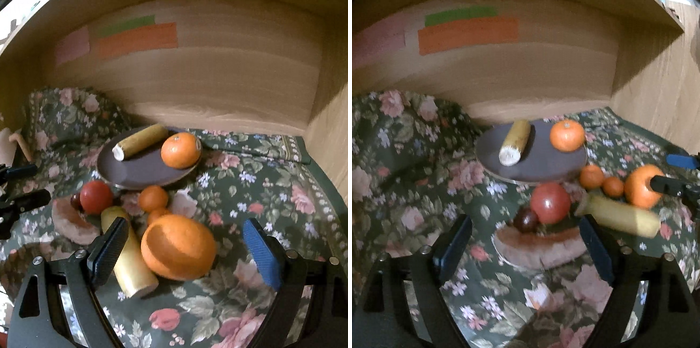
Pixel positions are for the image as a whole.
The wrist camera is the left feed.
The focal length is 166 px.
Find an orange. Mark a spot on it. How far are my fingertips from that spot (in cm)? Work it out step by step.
Where the fingertips would meet: at (186, 222), depth ≈ 12.9 cm
Orange: at (180, 150), depth ≈ 23.5 cm
Forward = object depth − fingertip depth = 23.5 − 12.9 = 10.6 cm
Right of the fingertips ≈ -0.8 cm
Down from the fingertips ≈ -7.5 cm
Distance = √(forward² + right² + down²) = √(10.6² + (-0.8)² + (-7.5)²) = 13.0 cm
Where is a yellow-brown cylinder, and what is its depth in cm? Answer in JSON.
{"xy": [142, 141], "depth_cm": 28.7}
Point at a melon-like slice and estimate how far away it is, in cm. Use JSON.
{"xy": [72, 222], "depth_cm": 17.4}
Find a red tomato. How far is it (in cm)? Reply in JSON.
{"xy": [95, 197], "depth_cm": 18.8}
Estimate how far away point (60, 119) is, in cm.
29.0
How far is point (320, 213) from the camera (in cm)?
19.4
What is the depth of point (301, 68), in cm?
22.3
